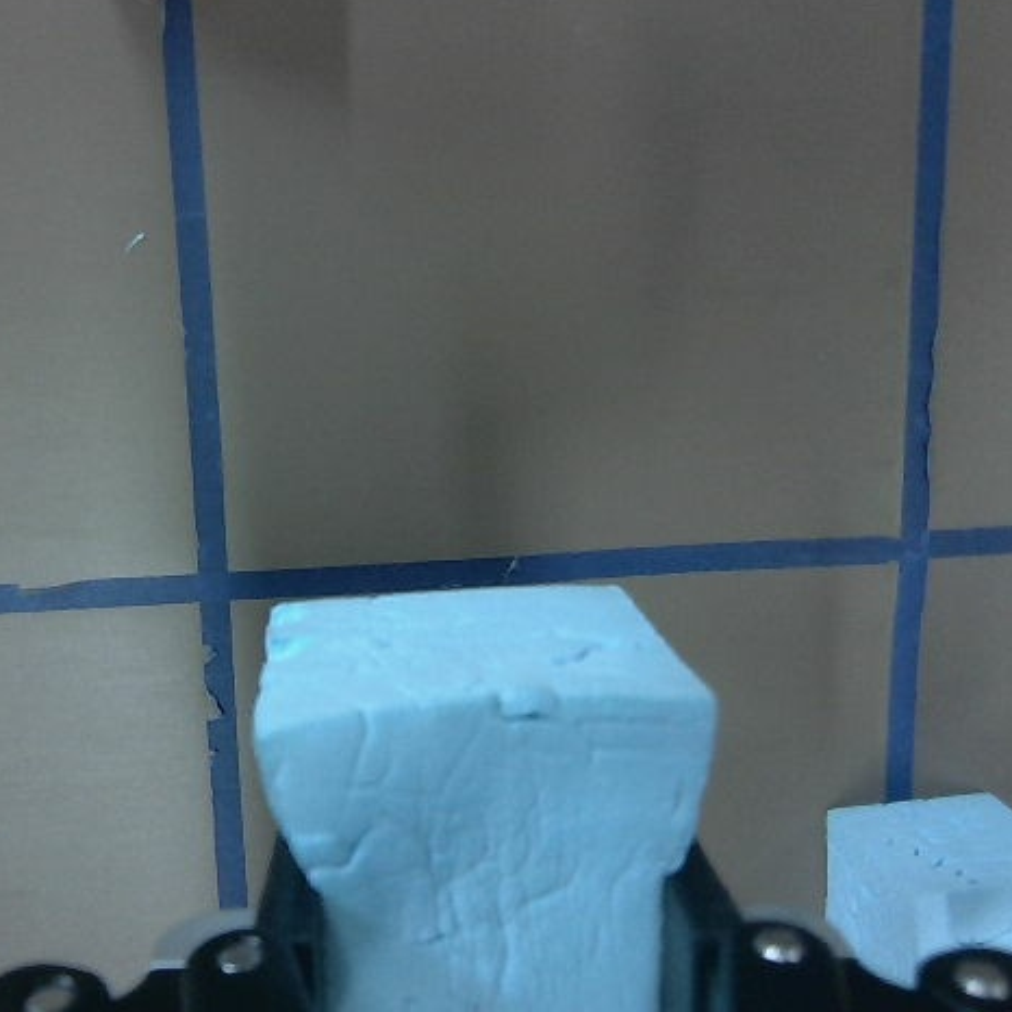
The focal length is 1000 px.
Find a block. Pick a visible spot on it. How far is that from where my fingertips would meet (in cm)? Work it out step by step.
Where the fingertips would meet: at (476, 854), depth ≈ 16.0 cm
Block: at (487, 756), depth ≈ 14.0 cm
Forward = object depth - fingertip depth = 14.0 - 16.0 = -2.0 cm
Right of the fingertips ≈ 0.0 cm
Down from the fingertips ≈ -2.1 cm
Distance = sqrt(forward^2 + right^2 + down^2) = sqrt((-2.0)^2 + 0.0^2 + (-2.1)^2) = 2.9 cm
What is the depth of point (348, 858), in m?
0.136
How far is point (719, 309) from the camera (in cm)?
33.1
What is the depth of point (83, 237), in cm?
31.4
